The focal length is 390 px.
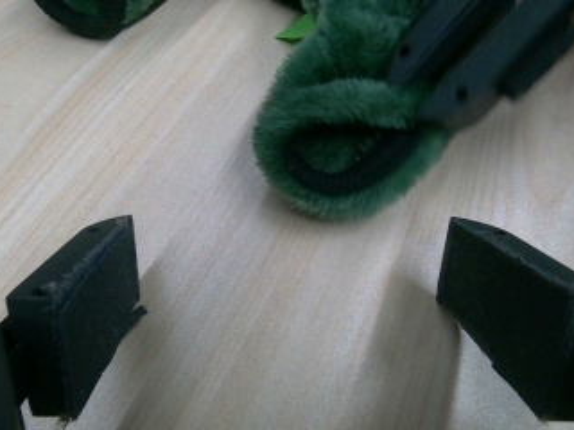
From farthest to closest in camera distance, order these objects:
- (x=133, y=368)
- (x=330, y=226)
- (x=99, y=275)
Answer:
(x=330, y=226), (x=133, y=368), (x=99, y=275)

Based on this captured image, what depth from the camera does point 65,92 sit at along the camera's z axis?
0.13 metres

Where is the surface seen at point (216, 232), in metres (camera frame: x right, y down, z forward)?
(-0.021, 0.005, 0.111)

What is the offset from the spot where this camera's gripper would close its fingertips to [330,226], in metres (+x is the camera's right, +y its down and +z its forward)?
(0.012, -0.004, 0.001)

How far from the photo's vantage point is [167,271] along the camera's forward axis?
104 mm

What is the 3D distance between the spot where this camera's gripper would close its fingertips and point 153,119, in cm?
6.3

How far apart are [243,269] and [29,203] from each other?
0.222 ft

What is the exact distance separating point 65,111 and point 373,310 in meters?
0.12

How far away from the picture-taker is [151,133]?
0.414 feet

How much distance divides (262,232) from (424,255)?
1.81 inches

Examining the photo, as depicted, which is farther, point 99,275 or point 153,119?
point 153,119

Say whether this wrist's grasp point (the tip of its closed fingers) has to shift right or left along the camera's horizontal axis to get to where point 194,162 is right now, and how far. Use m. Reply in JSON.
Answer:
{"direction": "left", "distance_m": 0.029}

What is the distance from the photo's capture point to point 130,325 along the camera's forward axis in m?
0.09

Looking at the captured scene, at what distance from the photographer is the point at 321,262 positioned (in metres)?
0.11

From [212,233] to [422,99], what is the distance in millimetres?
68

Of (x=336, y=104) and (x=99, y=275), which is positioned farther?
(x=336, y=104)

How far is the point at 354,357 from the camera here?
98 millimetres

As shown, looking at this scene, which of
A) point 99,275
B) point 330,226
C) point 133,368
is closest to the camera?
point 99,275

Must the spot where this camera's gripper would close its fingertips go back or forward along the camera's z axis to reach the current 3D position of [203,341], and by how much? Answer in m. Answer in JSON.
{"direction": "back", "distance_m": 0.017}

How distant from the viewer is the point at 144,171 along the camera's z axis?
0.390 feet

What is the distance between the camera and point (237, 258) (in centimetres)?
10.8

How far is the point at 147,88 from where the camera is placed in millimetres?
135

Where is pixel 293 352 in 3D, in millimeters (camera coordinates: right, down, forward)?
(1, 34, 97)

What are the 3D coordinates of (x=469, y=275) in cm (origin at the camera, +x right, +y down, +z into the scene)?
(3.7, 1.2, 8.4)

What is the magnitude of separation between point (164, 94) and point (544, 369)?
0.13m

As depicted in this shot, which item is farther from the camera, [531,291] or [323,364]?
[323,364]
